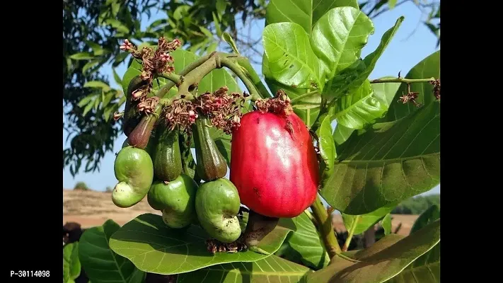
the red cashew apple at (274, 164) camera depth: 47cm
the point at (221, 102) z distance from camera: 46cm
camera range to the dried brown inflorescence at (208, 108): 46cm
